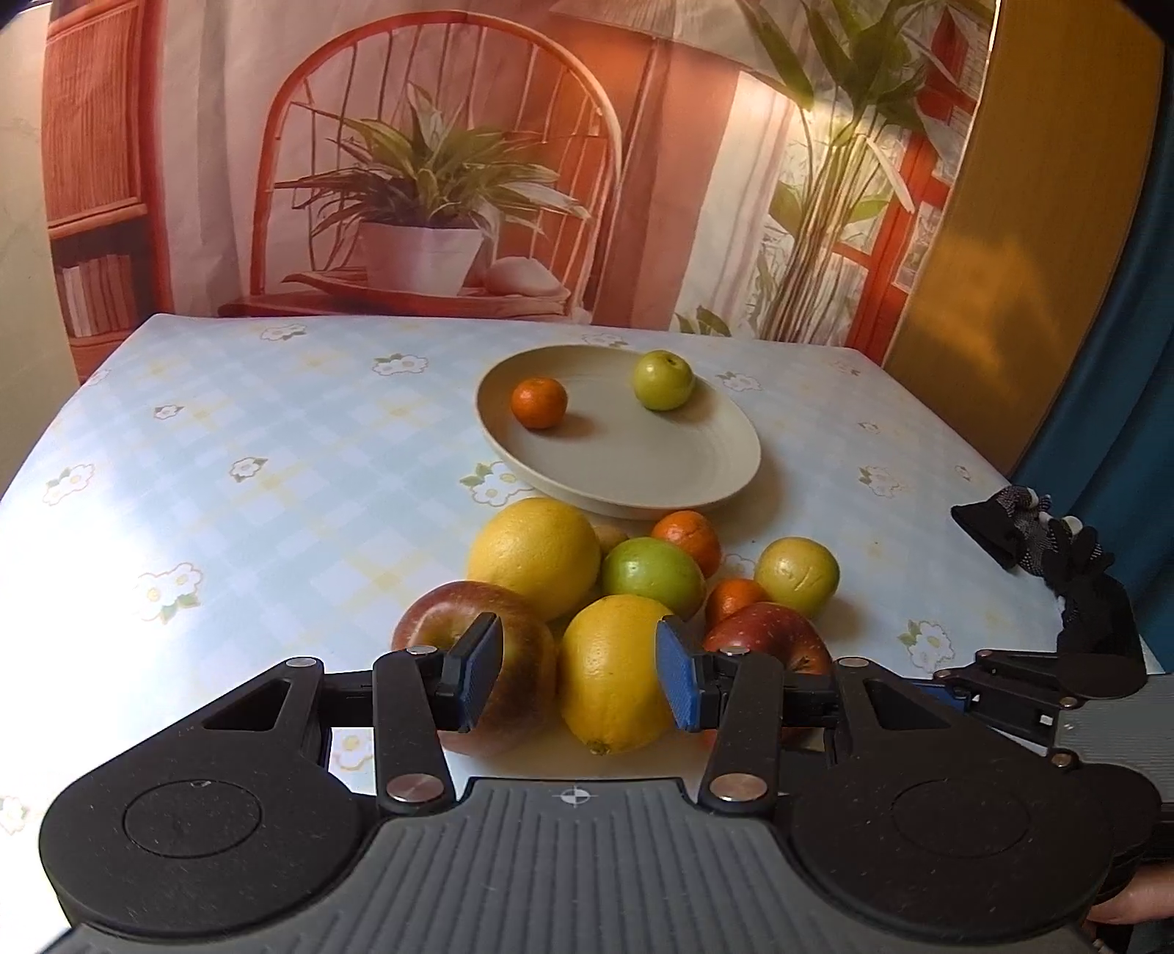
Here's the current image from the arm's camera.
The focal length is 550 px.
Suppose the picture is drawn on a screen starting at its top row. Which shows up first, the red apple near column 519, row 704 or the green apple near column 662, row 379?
the green apple
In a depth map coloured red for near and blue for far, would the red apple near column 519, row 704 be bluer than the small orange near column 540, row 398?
no
